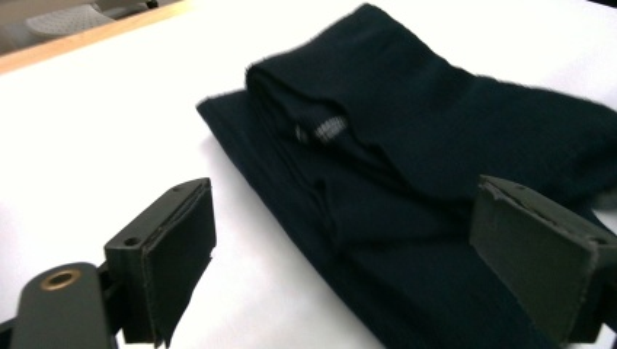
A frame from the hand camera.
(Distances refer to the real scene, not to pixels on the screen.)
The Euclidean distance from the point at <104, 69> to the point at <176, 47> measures 7.4 centimeters.
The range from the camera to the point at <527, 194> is 8.1 centimeters.
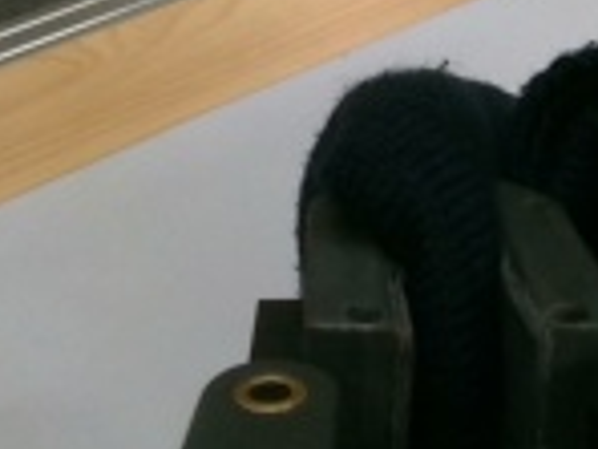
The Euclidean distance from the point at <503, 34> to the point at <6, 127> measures 26.8 centimeters.
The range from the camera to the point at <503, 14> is 48.2 centimeters.
